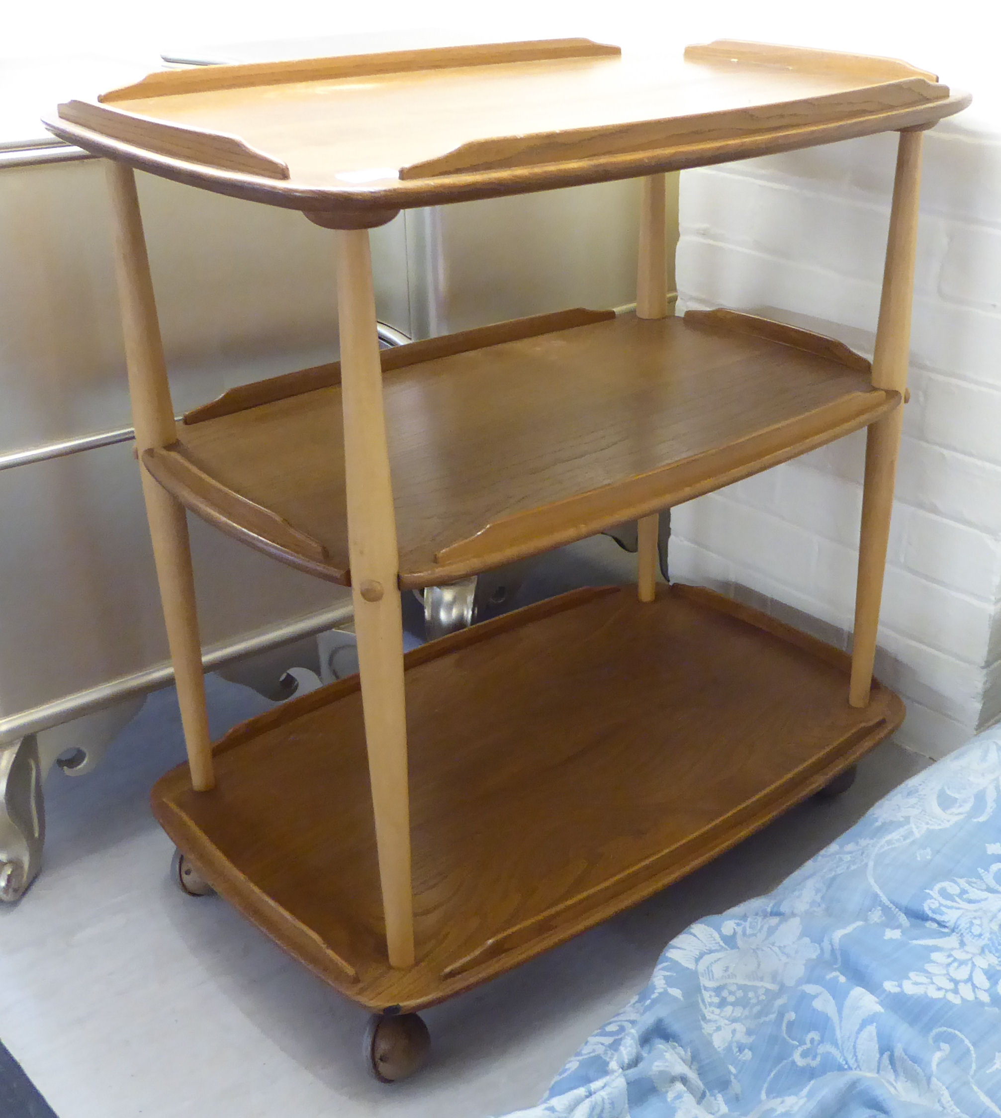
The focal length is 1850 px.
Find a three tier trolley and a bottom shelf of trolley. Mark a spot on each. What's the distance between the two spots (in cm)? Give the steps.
Three tier trolley: at (495, 478), depth ≈ 142.8 cm
Bottom shelf of trolley: at (522, 781), depth ≈ 163.7 cm
Offset across the image ≈ 26.0 cm
Depth offset = 163.7 - 142.8 = 20.9 cm
Straight-line distance = √(offset across the image² + depth offset²) = √(26.0² + 20.9²) = 33.4 cm
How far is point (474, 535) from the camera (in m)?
1.320
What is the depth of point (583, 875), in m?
1.514
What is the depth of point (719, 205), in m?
1.839
